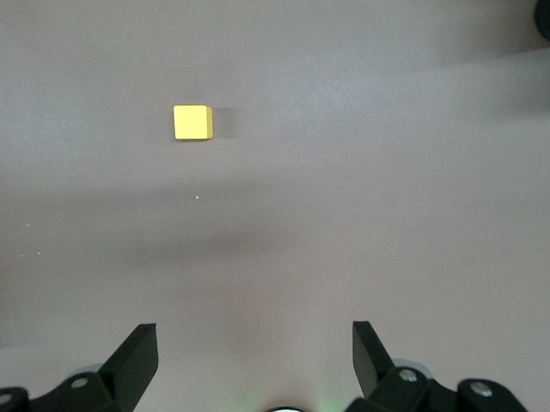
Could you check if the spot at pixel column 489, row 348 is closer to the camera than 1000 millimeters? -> yes
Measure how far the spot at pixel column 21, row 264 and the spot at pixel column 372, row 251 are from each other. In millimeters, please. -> around 646 millimeters
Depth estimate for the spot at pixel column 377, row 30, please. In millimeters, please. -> around 516 millimeters
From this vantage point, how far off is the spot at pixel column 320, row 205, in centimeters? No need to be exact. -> around 58 centimeters
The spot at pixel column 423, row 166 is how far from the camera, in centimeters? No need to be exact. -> around 56 centimeters
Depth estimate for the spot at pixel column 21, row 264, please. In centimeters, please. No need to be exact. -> around 61 centimeters
